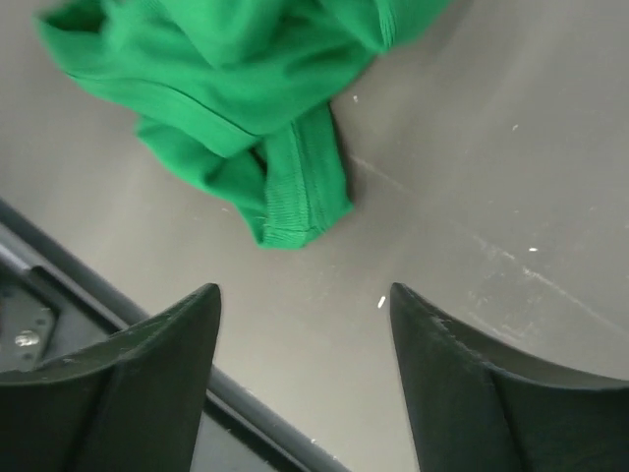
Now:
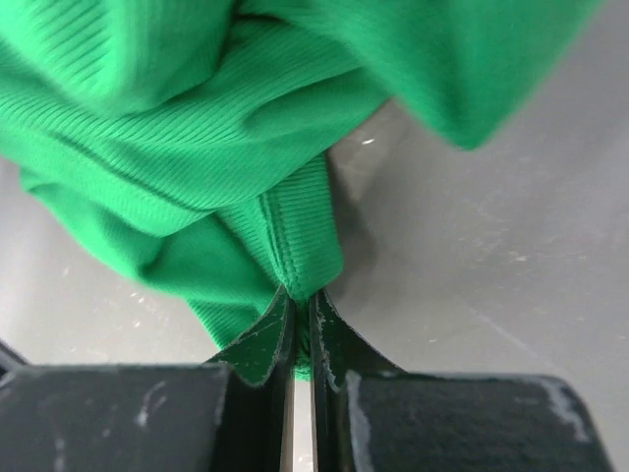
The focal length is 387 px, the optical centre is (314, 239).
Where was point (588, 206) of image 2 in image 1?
[492, 124]
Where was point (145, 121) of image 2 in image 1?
[233, 72]
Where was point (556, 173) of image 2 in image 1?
[471, 105]
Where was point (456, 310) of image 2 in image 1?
[419, 201]
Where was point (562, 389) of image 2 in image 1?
on the gripper
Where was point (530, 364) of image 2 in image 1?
[469, 236]
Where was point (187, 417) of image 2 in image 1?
on the gripper
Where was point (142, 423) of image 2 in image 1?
on the gripper
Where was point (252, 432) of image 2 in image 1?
on the gripper
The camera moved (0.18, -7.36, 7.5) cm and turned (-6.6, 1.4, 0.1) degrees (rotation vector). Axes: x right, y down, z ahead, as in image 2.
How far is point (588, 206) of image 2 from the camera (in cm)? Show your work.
Match in image 1: (492, 124)
Lens distortion: small
Without the rotation = (492, 124) rotated by (6.6, -1.4, -0.1) degrees = (488, 75)
Shift in y = 75 − 206 = -131 px
Pixels from centre = 75 − 239 = -164 px
Depth = (focal length × move down − pixels from centre × move ahead) / shift = (387 × (-7.36) − (-164) × 7.5) / (-131) = (-2848.32 − (-1230)) / (-131) = -1618.32 / (-131) = 12.4 cm
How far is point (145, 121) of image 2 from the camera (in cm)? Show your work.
Match in image 1: (233, 72)
Lens distortion: small
Without the rotation = (233, 72) rotated by (6.6, -1.4, -0.1) degrees = (218, 15)
Shift in y = 15 − 121 = -106 px
Pixels from centre = 15 − 239 = -224 px
Depth = (focal length × move down − pixels from centre × move ahead) / shift = (387 × (-7.36) − (-224) × 7.5) / (-106) = (-2848.32 − (-1680)) / (-106) = -1168.32 / (-106) = 11.0 cm
